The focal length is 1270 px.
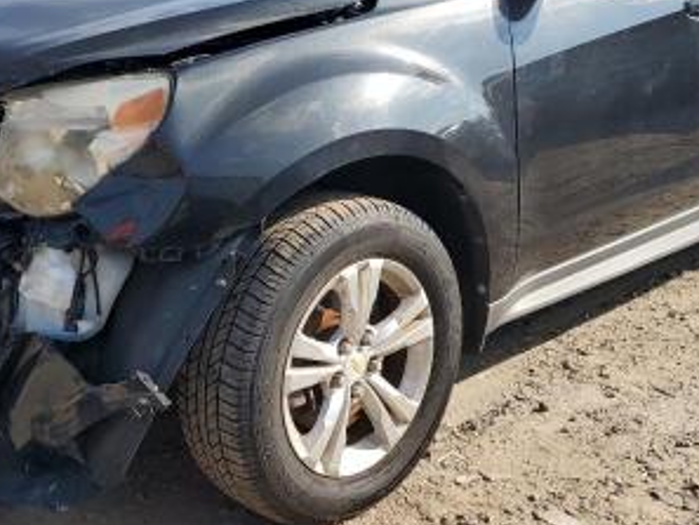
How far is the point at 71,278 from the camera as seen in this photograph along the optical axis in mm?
2736

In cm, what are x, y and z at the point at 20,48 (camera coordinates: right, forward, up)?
(-73, 275, 47)

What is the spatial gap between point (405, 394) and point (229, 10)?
108 cm

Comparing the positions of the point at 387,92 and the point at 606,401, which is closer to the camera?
the point at 387,92

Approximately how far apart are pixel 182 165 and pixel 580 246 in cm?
153

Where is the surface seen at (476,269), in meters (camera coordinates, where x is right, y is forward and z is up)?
(0.35, 3.50, -0.02)

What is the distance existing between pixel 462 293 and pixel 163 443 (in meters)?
0.95

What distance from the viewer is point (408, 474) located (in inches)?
135

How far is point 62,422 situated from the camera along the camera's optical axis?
2.69 m

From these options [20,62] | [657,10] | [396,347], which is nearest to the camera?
[20,62]

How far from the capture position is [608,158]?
380 centimetres

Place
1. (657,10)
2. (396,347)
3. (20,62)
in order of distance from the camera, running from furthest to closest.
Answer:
(657,10) → (396,347) → (20,62)

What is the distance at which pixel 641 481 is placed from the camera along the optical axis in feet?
11.6

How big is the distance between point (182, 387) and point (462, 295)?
0.97 meters

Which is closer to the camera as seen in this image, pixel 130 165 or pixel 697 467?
pixel 130 165

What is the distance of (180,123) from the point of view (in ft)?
9.06

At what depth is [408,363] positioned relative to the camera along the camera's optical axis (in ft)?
10.9

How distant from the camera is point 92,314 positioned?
9.04 ft

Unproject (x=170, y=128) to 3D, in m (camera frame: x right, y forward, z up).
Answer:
(-0.39, 2.75, 0.29)

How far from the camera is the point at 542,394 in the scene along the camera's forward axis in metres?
4.04

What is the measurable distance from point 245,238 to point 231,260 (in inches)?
2.5

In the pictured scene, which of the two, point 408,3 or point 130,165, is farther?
point 408,3

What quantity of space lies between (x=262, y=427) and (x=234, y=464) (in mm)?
115
